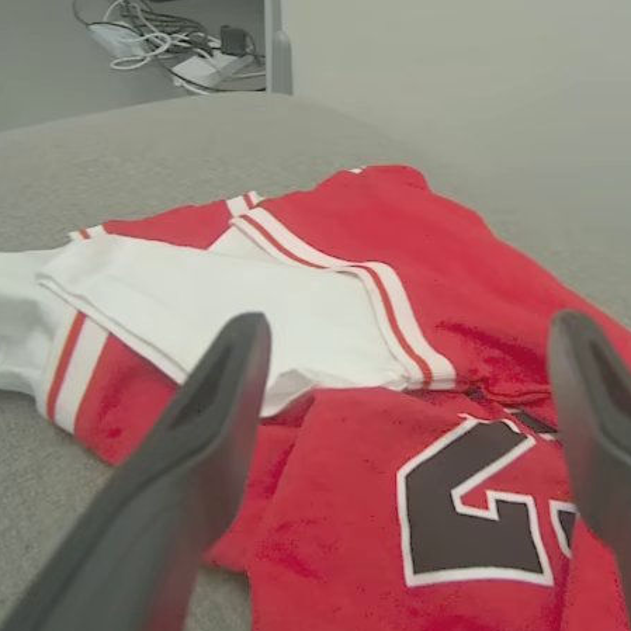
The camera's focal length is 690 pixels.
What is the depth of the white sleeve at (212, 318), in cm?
25.4
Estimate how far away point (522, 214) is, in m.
0.42
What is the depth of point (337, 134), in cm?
51.8
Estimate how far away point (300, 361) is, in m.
0.24
